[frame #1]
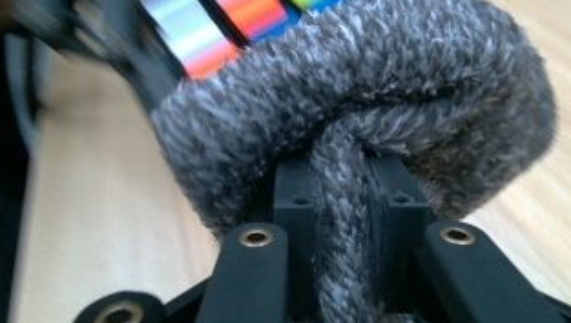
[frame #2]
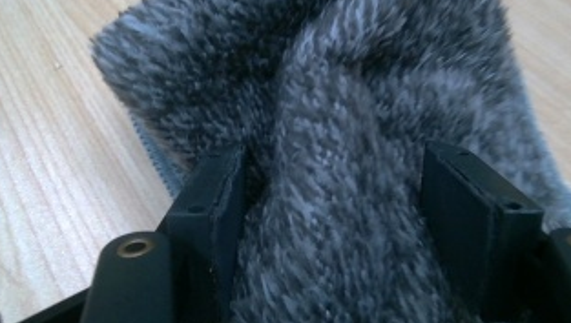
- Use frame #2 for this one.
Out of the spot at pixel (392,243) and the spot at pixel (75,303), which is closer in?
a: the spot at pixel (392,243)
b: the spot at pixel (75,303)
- b: the spot at pixel (75,303)
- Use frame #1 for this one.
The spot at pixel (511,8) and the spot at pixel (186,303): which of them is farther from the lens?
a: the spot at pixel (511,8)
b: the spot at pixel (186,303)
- a: the spot at pixel (511,8)
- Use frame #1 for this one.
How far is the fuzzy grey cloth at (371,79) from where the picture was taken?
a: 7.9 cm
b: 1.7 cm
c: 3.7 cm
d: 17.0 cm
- a: 7.9 cm
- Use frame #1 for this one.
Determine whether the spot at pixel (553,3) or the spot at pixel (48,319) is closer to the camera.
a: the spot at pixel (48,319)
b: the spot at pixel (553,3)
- a: the spot at pixel (48,319)
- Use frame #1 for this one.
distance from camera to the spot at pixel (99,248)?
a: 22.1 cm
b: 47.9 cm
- a: 22.1 cm
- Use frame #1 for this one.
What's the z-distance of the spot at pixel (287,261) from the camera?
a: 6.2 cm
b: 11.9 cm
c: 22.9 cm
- a: 6.2 cm
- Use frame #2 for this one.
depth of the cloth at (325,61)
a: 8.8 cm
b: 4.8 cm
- a: 8.8 cm
